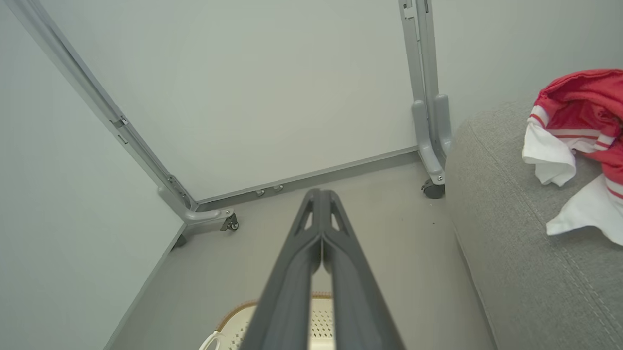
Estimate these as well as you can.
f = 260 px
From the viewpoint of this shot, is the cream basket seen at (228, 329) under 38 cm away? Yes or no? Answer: no
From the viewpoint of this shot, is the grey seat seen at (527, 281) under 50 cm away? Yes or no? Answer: yes
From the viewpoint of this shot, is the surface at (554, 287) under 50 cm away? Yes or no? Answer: yes
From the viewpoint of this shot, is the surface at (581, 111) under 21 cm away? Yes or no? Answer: no
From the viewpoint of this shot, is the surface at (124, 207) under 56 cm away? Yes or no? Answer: no
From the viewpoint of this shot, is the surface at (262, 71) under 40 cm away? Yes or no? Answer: no
